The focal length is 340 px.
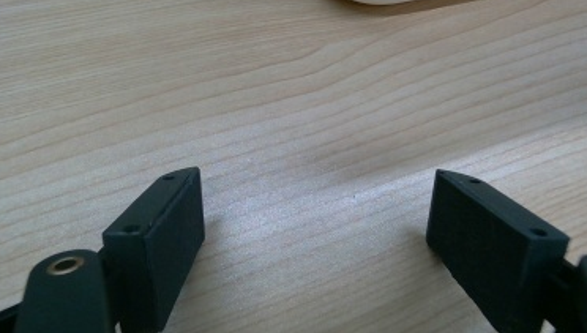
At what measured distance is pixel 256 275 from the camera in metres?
0.100

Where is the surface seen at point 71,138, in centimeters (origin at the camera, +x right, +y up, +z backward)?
(-8.0, 1.0, -12.1)

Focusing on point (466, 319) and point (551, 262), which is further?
point (466, 319)

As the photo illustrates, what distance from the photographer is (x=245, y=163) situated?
119mm

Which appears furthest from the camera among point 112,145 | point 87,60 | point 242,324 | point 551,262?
point 87,60

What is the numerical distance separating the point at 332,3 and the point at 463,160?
0.310 ft

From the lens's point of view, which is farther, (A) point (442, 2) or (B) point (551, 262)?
(A) point (442, 2)

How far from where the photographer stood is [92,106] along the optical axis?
5.07 inches

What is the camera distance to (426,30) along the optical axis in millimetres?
155

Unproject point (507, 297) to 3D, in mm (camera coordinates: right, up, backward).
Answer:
(42, -26, -68)

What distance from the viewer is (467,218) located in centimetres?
7.9

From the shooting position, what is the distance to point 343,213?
0.110 m

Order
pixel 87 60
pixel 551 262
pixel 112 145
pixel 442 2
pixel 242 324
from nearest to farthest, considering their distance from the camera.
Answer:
pixel 551 262, pixel 242 324, pixel 112 145, pixel 87 60, pixel 442 2

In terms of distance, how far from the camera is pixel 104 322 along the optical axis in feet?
0.154

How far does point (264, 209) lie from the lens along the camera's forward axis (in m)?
0.110

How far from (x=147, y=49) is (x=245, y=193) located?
8.1 centimetres

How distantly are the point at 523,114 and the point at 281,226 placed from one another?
0.102 metres

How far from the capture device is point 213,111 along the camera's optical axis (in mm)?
129

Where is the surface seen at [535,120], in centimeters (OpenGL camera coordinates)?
(9.1, 1.7, -13.1)

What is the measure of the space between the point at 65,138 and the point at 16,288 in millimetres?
52

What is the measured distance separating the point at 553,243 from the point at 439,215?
2.8 centimetres

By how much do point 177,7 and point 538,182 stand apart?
0.165 metres
